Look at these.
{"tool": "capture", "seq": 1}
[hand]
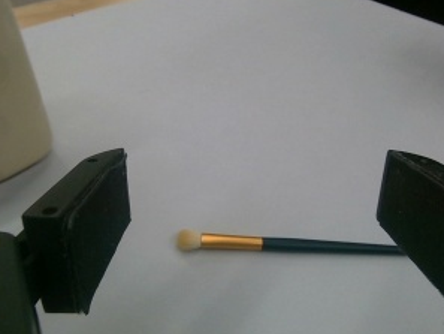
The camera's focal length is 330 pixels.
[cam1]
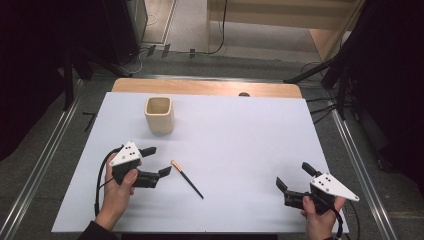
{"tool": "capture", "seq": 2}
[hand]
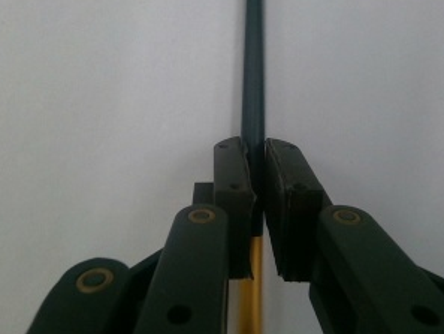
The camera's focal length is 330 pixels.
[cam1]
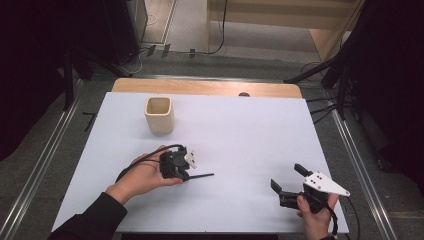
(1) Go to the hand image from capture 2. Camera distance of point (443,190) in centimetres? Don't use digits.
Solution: Eleven centimetres.
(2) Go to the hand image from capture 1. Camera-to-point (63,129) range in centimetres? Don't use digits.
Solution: Twenty-four centimetres.
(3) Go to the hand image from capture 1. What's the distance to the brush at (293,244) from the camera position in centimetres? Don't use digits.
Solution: Nineteen centimetres.
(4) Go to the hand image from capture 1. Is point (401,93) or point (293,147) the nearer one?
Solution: Point (293,147).
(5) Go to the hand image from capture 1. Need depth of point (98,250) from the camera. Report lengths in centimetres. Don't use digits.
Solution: Eight centimetres.
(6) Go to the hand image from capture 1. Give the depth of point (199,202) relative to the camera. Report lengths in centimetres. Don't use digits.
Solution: Twenty-one centimetres.
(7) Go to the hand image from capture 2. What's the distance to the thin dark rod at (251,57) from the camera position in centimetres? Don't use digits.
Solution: Eleven centimetres.
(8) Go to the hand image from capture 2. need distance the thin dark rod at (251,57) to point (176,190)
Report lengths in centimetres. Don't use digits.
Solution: Five centimetres.
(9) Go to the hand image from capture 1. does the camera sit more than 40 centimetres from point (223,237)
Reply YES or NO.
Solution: NO.
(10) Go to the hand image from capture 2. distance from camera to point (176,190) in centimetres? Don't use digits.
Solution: Eleven centimetres.
